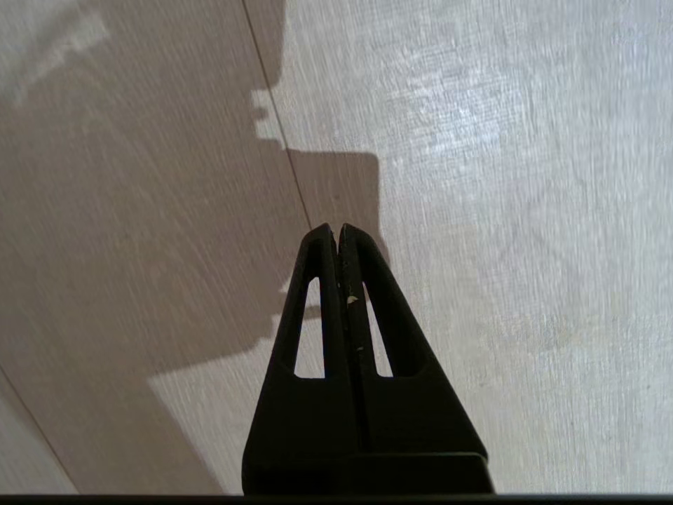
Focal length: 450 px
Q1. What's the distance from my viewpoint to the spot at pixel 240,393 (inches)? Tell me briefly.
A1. The spot at pixel 240,393 sits 10.4 inches from the camera.

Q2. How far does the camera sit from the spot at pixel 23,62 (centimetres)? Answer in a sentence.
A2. Looking through the camera, the spot at pixel 23,62 is about 19.1 centimetres away.

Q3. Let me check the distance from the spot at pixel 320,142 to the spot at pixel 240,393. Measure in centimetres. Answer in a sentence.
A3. A straight line from the spot at pixel 320,142 to the spot at pixel 240,393 would be 15.4 centimetres long.

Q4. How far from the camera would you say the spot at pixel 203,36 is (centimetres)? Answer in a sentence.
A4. The camera is separated from the spot at pixel 203,36 by 18.9 centimetres.

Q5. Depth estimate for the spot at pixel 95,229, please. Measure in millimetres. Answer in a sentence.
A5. The distance between the lens and the spot at pixel 95,229 is 224 millimetres.

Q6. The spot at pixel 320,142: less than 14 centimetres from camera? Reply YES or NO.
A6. NO

